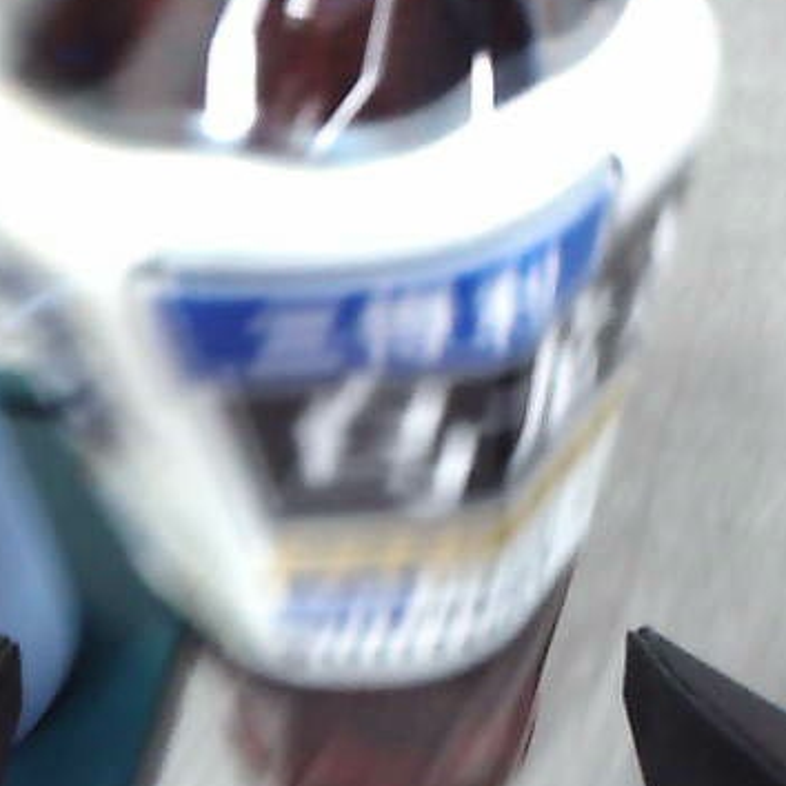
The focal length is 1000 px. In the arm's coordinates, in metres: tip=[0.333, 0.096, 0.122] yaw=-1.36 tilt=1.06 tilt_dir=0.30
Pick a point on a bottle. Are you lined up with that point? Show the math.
Bottle: pixel (336, 156)
Going straight down, the gripper lands at: (329, 666)
Gap right in the picture ~ 0.012 m
Gap up in the picture ~ -0.003 m
Picture right, in the arm's axes = (cos(yaw), sin(yaw)) = (cos(-1.36), sin(-1.36)) = (0.209, -0.978)
Picture up, in the arm's axes = (-sin(yaw), cos(yaw)) = (0.978, 0.209)
Move = gap right * picture right + gap up * picture up = 0.012 * (0.209, -0.978) + (-0.003) * (0.978, 0.209) = (0.000, -0.012) m
New position = tip + move = (0.333, 0.096) + (0.000, -0.012) = (0.333, 0.084) m
Distance to move = sqrt(0.000**2 + (-0.012)**2) = 0.012 m
Lined up (within 0.02 m)? 0.012 < 0.02, so yes
